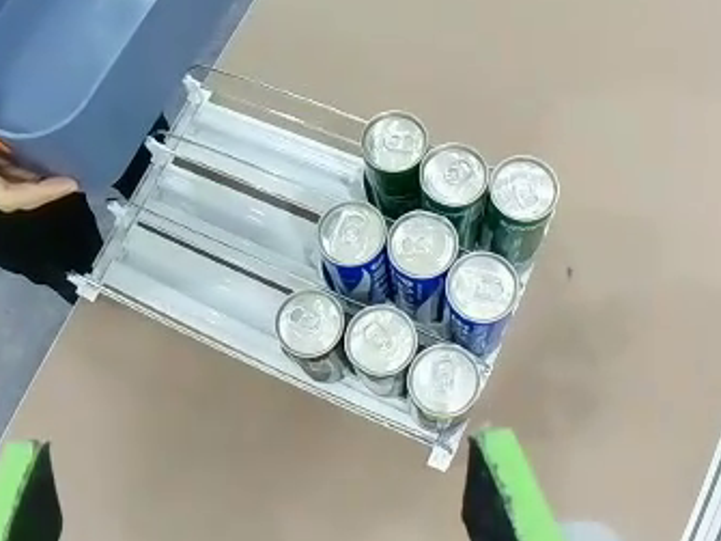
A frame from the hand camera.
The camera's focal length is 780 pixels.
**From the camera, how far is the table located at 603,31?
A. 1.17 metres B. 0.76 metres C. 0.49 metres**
B.

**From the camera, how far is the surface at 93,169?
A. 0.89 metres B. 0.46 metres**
B.

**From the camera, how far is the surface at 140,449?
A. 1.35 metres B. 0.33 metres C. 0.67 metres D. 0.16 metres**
C.

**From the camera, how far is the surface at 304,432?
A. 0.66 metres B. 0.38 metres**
A.

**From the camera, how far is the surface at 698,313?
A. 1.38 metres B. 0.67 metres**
B.

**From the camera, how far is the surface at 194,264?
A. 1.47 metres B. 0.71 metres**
B.

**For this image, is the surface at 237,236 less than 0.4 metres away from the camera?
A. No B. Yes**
A.

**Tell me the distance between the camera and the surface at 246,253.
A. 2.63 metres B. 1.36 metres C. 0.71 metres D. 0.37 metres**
C.

